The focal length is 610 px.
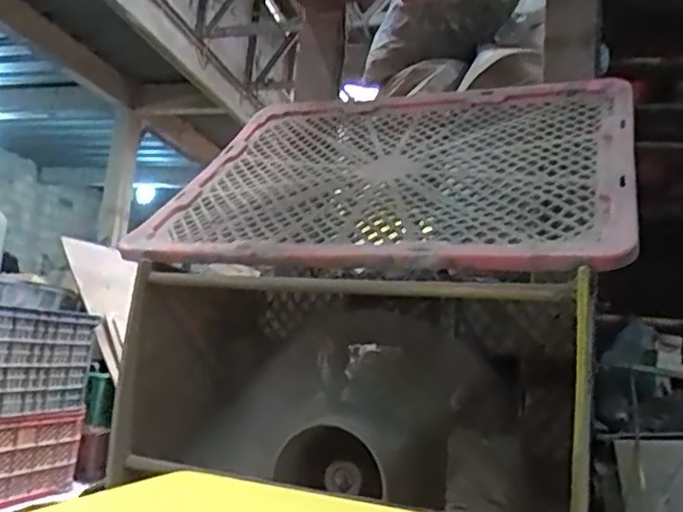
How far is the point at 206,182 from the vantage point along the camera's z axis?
0.729m

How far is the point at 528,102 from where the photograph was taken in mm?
713

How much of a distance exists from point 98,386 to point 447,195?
2.447m

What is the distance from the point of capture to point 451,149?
659 mm

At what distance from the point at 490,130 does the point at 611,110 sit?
0.413 feet

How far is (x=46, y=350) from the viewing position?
238.2cm

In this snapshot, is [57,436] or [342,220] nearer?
[342,220]

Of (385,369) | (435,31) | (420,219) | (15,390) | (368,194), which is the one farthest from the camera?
(15,390)

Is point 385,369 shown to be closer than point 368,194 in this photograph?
No

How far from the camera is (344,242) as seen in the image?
1.819 ft

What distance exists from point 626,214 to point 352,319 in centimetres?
33.9

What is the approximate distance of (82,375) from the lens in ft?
8.478

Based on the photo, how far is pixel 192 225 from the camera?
2.160ft

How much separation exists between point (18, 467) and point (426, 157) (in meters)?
2.261

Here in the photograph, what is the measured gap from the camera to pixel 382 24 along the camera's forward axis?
114.9 cm

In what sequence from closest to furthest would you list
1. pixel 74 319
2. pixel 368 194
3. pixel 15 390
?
1. pixel 368 194
2. pixel 15 390
3. pixel 74 319

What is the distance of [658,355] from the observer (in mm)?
1049

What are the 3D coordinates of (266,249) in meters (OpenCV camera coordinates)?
(-0.068, -0.006, 0.558)

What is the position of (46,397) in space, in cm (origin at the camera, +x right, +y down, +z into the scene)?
(-115.2, 55.2, 238.8)

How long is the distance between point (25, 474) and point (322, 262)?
229.0 centimetres

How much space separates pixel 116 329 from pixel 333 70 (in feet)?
7.329

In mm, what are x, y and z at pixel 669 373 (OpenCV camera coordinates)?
(563, 202, 1049)

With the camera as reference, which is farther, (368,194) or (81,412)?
(81,412)
